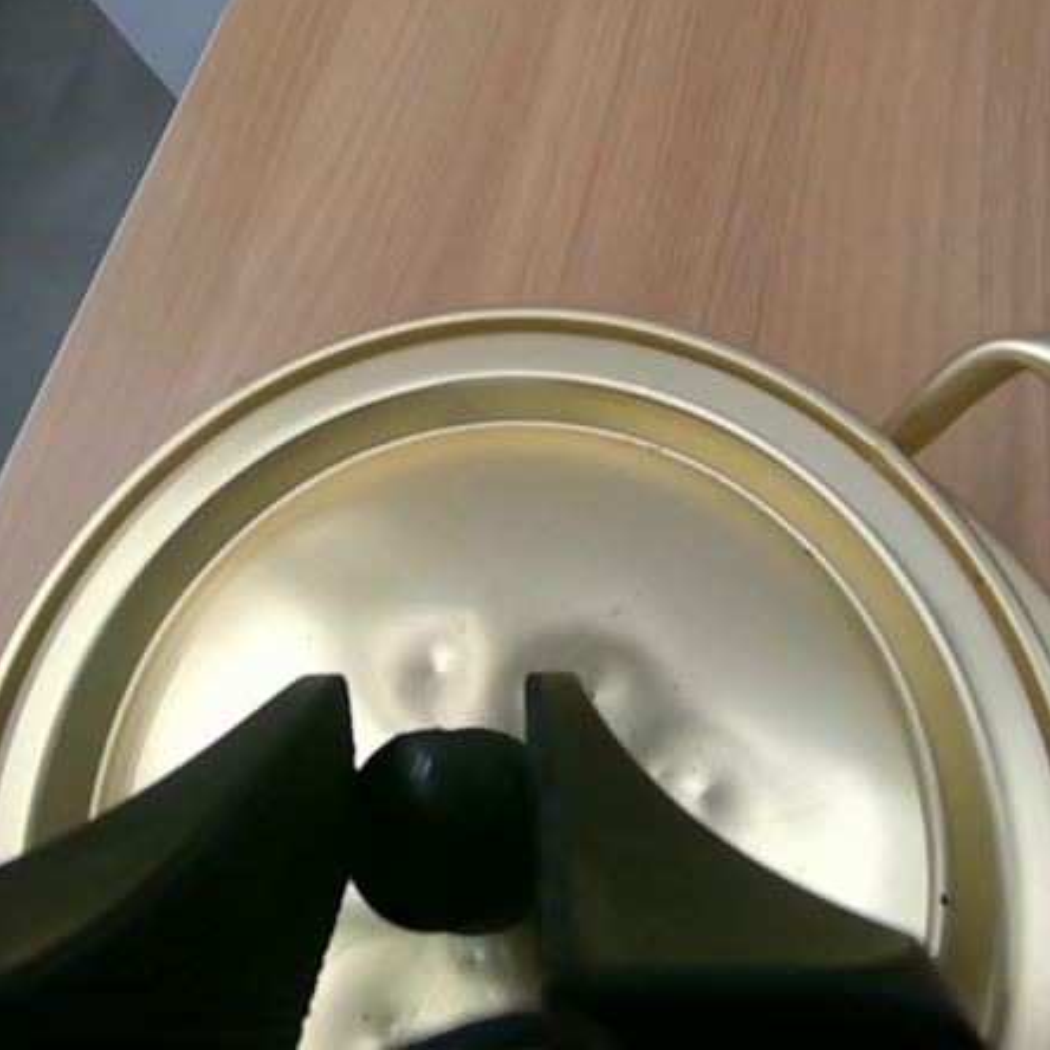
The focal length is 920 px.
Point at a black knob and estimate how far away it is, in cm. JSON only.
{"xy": [445, 833], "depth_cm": 11.5}
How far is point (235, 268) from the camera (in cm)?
29.9
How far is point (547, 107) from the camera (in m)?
0.291
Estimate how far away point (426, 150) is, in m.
0.297
